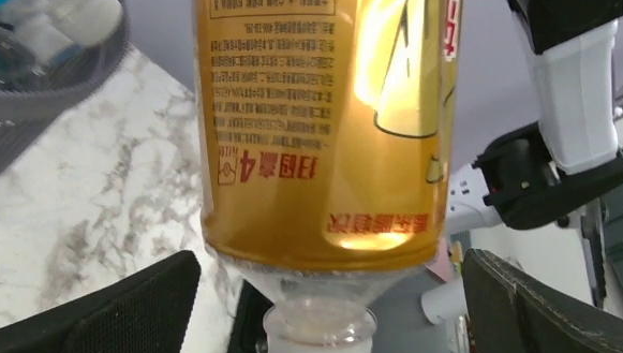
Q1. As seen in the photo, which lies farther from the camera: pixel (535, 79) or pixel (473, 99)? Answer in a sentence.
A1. For pixel (535, 79) versus pixel (473, 99), the deeper object is pixel (473, 99).

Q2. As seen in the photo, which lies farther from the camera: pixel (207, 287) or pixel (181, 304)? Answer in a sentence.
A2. For pixel (207, 287) versus pixel (181, 304), the deeper object is pixel (207, 287).

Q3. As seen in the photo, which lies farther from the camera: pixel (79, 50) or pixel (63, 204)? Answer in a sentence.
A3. For pixel (79, 50) versus pixel (63, 204), the deeper object is pixel (63, 204).

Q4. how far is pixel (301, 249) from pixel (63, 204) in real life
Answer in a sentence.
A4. The straight-line distance between pixel (63, 204) and pixel (301, 249) is 46.3 cm.

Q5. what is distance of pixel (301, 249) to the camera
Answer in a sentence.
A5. Pixel (301, 249) lies at roughly 12.8 cm from the camera.

